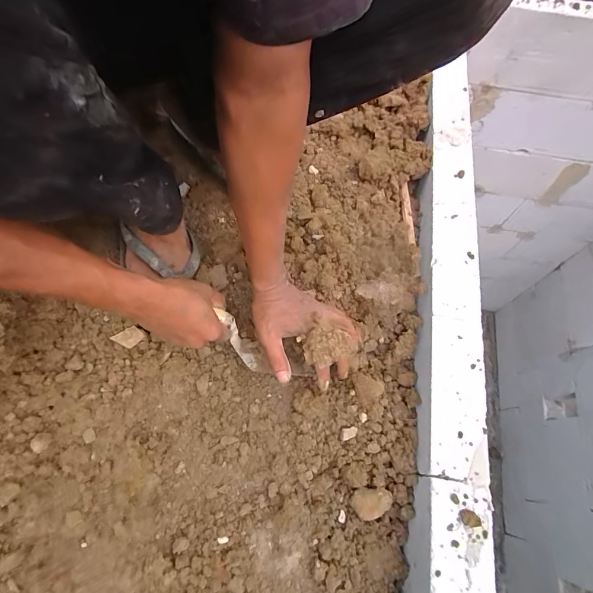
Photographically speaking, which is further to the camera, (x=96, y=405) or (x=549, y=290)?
(x=549, y=290)

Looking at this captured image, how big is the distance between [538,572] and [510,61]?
5.879 ft

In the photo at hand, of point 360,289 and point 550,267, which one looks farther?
point 550,267

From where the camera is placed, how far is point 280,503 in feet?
1.64

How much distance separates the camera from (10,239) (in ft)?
1.05

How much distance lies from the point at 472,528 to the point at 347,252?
402 mm

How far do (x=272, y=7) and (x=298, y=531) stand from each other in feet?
1.86

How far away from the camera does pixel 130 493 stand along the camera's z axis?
457 millimetres

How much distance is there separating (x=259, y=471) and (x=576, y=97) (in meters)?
1.19

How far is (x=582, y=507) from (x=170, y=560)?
1552 mm

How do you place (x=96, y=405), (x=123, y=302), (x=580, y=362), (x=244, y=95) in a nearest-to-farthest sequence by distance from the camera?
1. (x=244, y=95)
2. (x=123, y=302)
3. (x=96, y=405)
4. (x=580, y=362)

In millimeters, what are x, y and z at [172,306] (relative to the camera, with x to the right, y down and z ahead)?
(-144, 11, 429)

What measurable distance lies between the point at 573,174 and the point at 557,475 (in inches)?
45.78

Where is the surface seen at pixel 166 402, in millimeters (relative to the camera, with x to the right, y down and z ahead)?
(-176, 144, 502)

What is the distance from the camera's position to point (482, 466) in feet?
1.53

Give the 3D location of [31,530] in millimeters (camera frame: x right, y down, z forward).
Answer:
(-302, 267, 422)

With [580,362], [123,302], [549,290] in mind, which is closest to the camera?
[123,302]

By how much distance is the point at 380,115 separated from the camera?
0.72m

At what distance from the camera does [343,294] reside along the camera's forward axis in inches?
23.28

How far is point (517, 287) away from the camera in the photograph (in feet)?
6.25

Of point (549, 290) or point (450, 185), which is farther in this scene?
point (549, 290)

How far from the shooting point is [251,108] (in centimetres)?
33.2

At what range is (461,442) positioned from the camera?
481 millimetres
